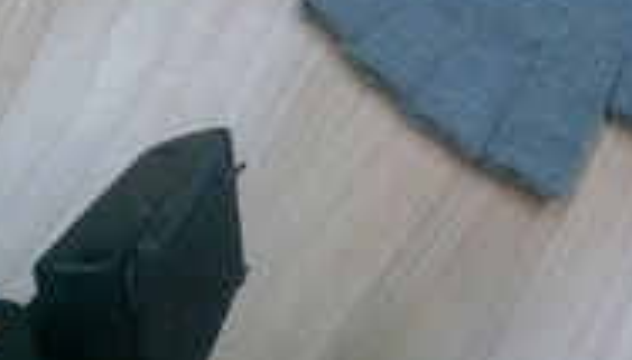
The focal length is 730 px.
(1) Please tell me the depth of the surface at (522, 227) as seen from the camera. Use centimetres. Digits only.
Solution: 18.8
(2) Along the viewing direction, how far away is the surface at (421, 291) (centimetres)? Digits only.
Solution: 18.0
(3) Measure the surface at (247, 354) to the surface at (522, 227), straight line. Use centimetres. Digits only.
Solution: 7.7
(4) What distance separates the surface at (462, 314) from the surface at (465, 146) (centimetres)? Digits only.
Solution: 4.6
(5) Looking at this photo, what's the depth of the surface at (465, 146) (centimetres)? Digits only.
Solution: 19.4
